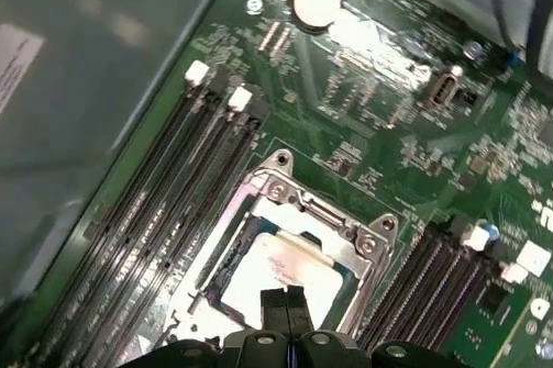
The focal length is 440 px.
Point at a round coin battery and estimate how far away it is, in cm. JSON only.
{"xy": [314, 3], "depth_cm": 19.0}
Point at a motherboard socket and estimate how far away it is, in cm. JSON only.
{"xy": [376, 235], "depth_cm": 19.1}
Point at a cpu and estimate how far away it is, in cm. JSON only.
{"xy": [288, 264], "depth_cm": 18.7}
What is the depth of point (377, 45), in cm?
19.7
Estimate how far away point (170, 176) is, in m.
0.192
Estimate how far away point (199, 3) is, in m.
0.186
